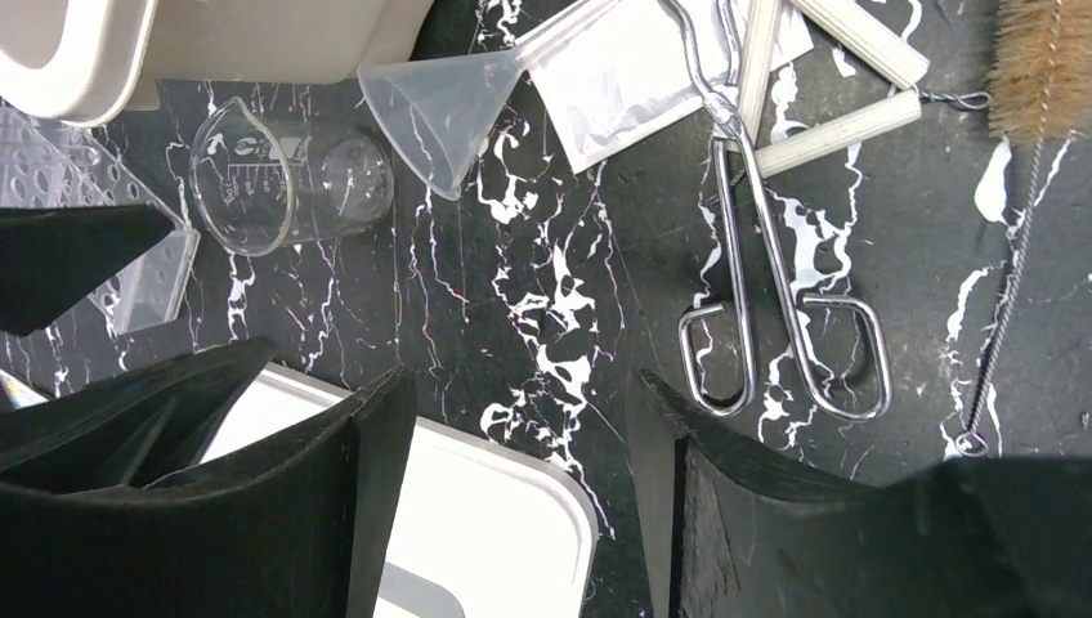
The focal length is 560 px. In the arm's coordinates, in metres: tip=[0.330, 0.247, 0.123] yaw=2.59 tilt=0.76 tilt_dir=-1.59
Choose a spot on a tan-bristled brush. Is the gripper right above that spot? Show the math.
Tan-bristled brush: at (1041, 76)
Spot straight below the gripper: (632, 301)
Offset right in the picture ≈ 0.124 m
Offset up in the picture ≈ 0.081 m
Picture right, in the arm's axes = (cos(yaw), sin(yaw)) = (cos(2.59), sin(2.59)) = (-0.852, 0.524)
Picture up, in the arm's axes = (-sin(yaw), cos(yaw)) = (-0.524, -0.852)
Move = offset right · picture right + offset up · picture up = 0.124 · (-0.852, 0.524) + 0.081 · (-0.524, -0.852) = (-0.148, -0.004) m
Target = tip + move = (0.330, 0.247) + (-0.148, -0.004) = (0.182, 0.243) m
Distance to move = √((-0.148)² + (-0.004)²) = 0.148 m
Lined up (within 0.02 m)? 0.148 ≥ 0.02, so no
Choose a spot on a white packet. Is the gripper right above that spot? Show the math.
White packet: at (612, 77)
Spot straight below the gripper: (632, 301)
Offset right in the picture ≈ -0.008 m
Offset up in the picture ≈ 0.091 m
Picture right, in the arm's axes = (cos(yaw), sin(yaw)) = (cos(2.59), sin(2.59)) = (-0.852, 0.524)
Picture up, in the arm's axes = (-sin(yaw), cos(yaw)) = (-0.524, -0.852)
Move = offset right · picture right + offset up · picture up = -0.008 · (-0.852, 0.524) + 0.091 · (-0.524, -0.852) = (-0.041, -0.082) m
Target = tip + move = (0.330, 0.247) + (-0.041, -0.082) = (0.289, 0.165) m
Distance to move = √((-0.041)² + (-0.082)²) = 0.092 m
Lined up (within 0.02 m)? 0.092 ≥ 0.02, so no
